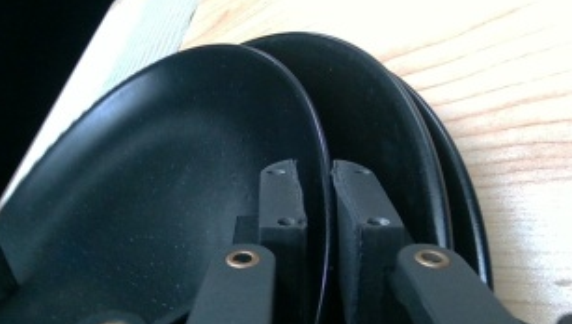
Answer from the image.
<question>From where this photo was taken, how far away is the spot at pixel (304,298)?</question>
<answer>Around 8 centimeters</answer>
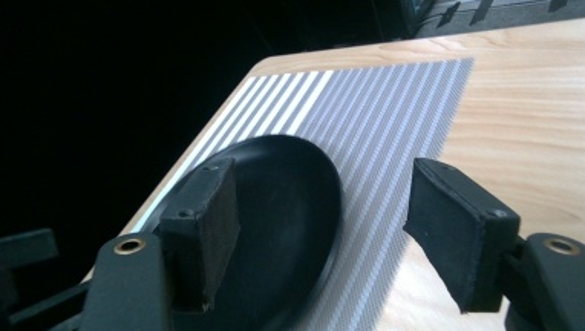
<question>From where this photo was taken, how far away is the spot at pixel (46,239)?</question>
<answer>Around 27 centimeters</answer>
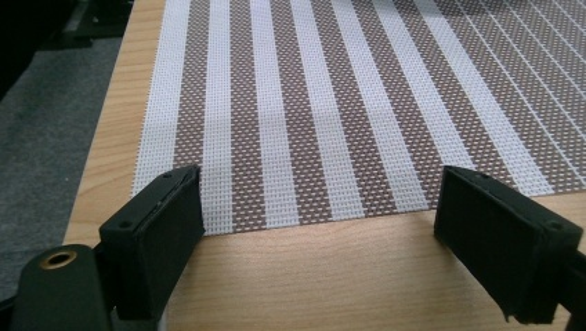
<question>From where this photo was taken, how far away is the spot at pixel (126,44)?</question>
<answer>Around 15 centimeters</answer>
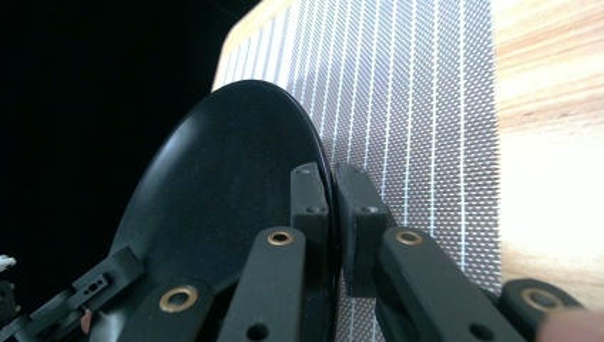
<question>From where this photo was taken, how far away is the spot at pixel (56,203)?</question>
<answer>Around 68 centimeters</answer>
